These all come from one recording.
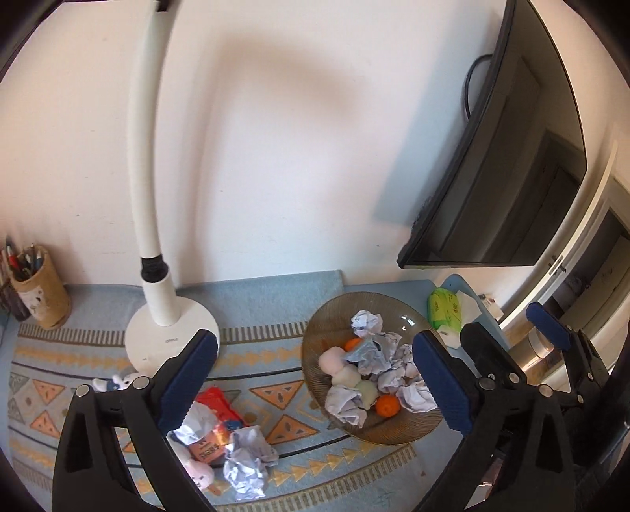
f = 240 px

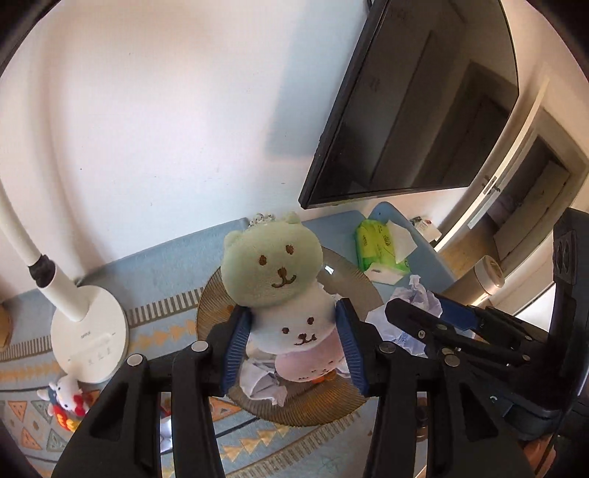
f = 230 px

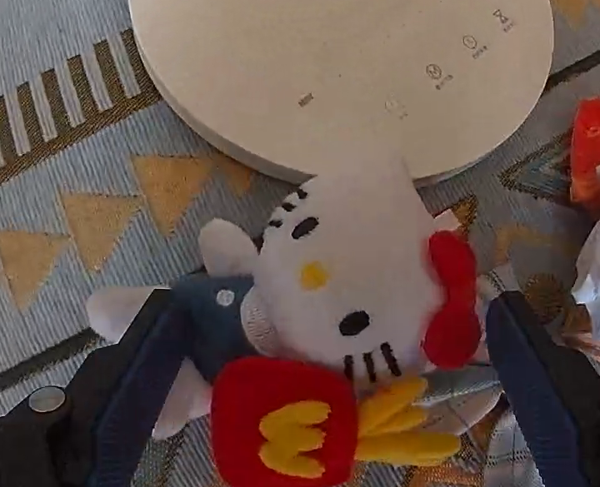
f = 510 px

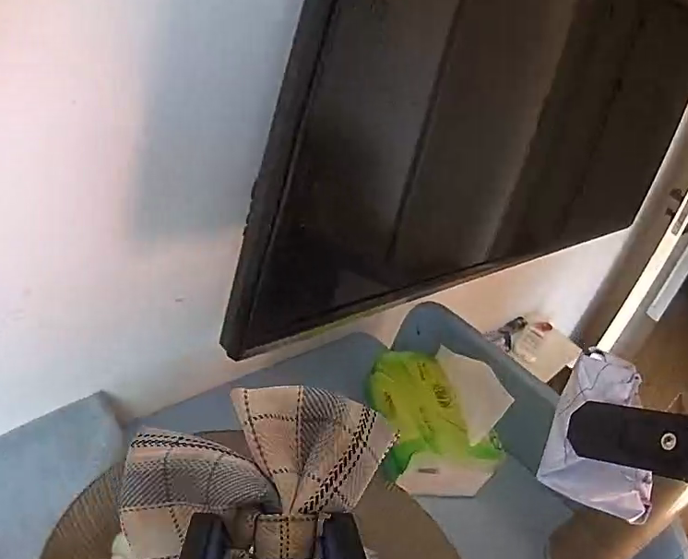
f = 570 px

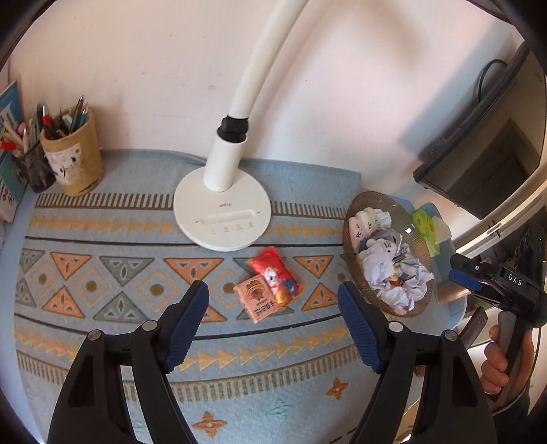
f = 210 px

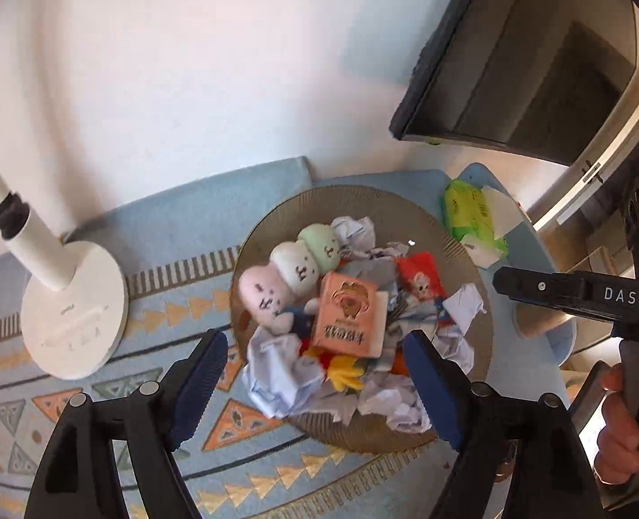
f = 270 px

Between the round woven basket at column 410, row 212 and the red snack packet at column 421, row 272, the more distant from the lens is the round woven basket.
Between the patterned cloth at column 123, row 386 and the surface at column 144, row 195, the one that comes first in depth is the patterned cloth at column 123, row 386.
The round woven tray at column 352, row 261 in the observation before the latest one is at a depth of 30.7 cm.
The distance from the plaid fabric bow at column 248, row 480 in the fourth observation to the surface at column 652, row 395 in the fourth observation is 321.0 cm.
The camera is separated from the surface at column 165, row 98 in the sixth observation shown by 18.9 cm.
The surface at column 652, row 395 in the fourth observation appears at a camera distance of 276.3 cm.
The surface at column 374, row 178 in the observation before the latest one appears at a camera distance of 50.4 cm.
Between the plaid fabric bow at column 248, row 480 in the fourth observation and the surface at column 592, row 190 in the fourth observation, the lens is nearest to the plaid fabric bow at column 248, row 480 in the fourth observation.
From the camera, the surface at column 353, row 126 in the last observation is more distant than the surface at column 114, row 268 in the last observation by 9.8 cm.
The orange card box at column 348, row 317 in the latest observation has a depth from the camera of 19.2 cm.
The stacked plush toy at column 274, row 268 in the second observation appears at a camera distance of 10.0 cm.
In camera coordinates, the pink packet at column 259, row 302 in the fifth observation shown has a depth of 26.5 cm.
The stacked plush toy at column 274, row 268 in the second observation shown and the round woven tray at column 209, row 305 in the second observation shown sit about 20.2 cm from each other.
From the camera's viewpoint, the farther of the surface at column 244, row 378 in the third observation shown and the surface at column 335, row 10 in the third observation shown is the surface at column 335, row 10 in the third observation shown.
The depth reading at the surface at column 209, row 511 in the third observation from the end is 11.8 cm.
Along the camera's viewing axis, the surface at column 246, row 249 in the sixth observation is 22.8 cm out.
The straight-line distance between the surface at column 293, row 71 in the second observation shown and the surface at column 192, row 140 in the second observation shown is 15.4 cm.
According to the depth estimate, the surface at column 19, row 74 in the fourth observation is 22.8 cm from the camera.
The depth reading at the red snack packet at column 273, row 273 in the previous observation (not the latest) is 28.5 cm.
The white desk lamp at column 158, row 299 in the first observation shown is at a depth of 28.0 cm.
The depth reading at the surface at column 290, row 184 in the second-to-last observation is 42.3 cm.
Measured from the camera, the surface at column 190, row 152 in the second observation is 24.8 cm away.
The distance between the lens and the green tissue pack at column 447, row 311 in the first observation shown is 48.3 cm.
